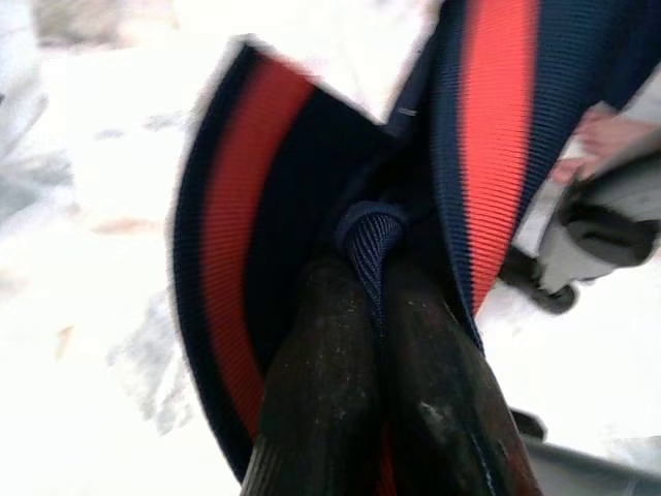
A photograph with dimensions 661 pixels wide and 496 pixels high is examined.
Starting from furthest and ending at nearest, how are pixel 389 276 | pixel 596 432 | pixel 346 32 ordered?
1. pixel 346 32
2. pixel 596 432
3. pixel 389 276

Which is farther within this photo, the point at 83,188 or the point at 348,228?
the point at 83,188

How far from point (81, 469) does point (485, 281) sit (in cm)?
90.8

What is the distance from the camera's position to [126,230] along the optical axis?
0.839 meters

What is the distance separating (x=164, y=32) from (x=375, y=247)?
1037mm

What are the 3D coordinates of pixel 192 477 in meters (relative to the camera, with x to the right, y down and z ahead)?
(-0.247, 0.401, 0.727)

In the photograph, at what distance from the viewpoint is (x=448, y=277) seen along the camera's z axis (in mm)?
74

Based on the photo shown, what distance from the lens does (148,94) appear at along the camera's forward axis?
0.894m

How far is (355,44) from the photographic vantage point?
0.899 meters

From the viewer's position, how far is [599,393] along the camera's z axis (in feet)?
2.433

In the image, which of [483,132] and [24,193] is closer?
[483,132]

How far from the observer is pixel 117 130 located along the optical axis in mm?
884

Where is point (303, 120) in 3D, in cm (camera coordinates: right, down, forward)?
(-0.6, -2.4, 7.9)

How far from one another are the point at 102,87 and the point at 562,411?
111.8 cm

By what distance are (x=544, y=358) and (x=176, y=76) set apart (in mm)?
925

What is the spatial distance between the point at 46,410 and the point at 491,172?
944mm

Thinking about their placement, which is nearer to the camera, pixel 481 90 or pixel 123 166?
pixel 481 90

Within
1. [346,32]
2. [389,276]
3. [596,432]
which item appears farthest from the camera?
[346,32]

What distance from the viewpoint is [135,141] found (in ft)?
2.874

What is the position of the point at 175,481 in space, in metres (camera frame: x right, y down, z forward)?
(-0.278, 0.408, 0.729)

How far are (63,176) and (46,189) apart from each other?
0.142 feet

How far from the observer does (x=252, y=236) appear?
3.25 inches

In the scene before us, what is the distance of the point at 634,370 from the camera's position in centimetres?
74.8
